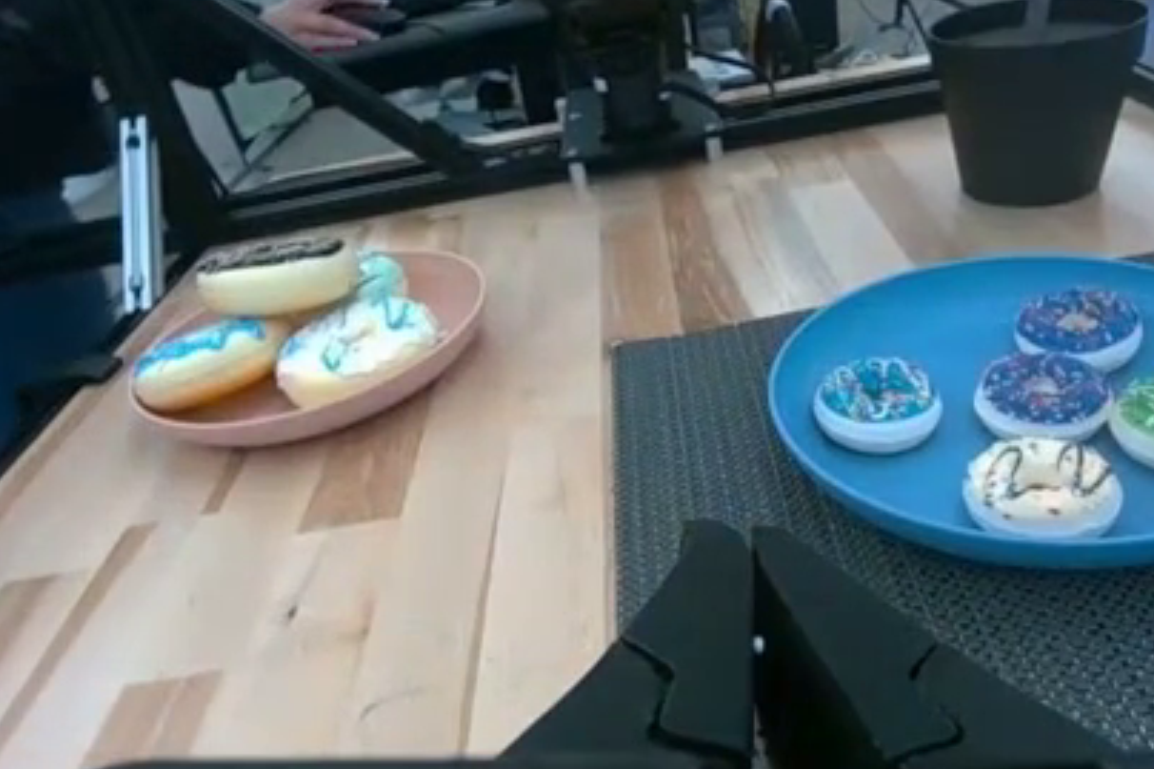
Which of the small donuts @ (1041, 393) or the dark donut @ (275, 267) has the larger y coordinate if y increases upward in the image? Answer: the dark donut
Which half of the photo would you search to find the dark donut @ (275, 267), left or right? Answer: left
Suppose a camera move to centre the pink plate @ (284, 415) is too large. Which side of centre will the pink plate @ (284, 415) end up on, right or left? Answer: right
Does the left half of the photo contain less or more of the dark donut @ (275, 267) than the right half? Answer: more
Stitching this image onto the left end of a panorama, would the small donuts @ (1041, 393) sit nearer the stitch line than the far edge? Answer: yes
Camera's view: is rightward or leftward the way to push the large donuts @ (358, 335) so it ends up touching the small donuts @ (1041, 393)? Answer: rightward
